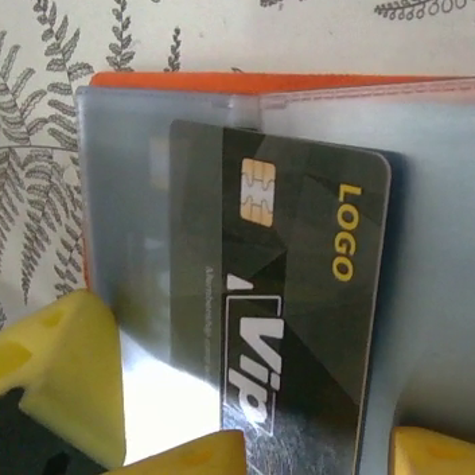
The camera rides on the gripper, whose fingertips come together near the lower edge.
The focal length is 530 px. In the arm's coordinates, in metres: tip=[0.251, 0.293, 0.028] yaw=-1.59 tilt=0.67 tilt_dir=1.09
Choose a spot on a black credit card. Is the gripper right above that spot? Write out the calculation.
Black credit card: at (295, 335)
Spot straight below the gripper: (334, 441)
Error right in the picture ≈ -0.008 m
Error up in the picture ≈ 0.020 m
Picture right, in the arm's axes = (cos(yaw), sin(yaw)) = (cos(-1.59), sin(-1.59)) = (-0.019, -1.000)
Picture up, in the arm's axes = (-sin(yaw), cos(yaw)) = (1.000, -0.019)
Move = error right × picture right + error up × picture up = -0.008 × (-0.019, -1.000) + 0.020 × (1.000, -0.019) = (0.020, 0.008) m
New position = tip + move = (0.251, 0.293) + (0.020, 0.008) = (0.271, 0.301) m
Length of the move = √(0.020² + 0.008²) = 0.022 m
Lined up (within 0.02 m)? 0.022 ≥ 0.02, so no
